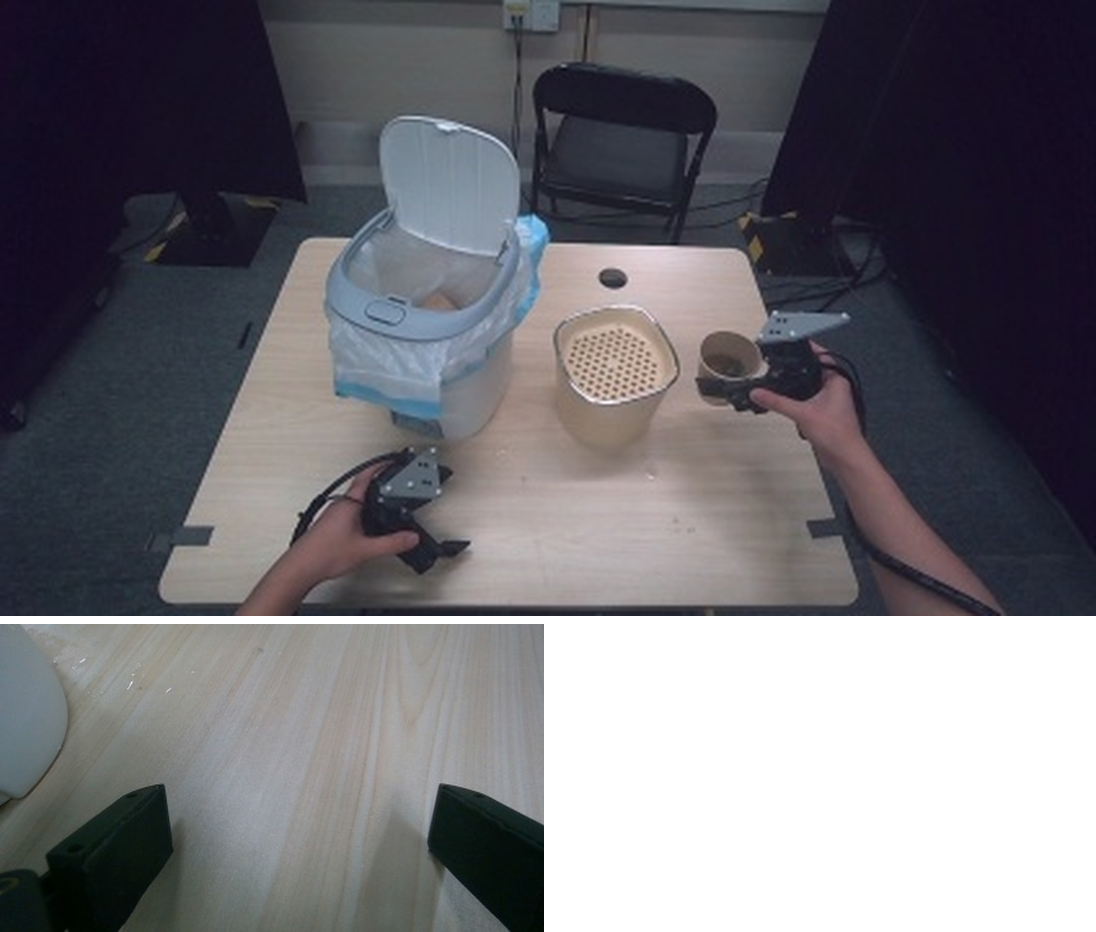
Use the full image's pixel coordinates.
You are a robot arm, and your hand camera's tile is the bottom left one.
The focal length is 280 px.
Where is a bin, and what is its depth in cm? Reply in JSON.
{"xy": [26, 720], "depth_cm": 9.5}
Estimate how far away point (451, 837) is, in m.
0.077
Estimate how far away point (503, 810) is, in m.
0.065
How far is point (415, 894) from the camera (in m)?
0.091
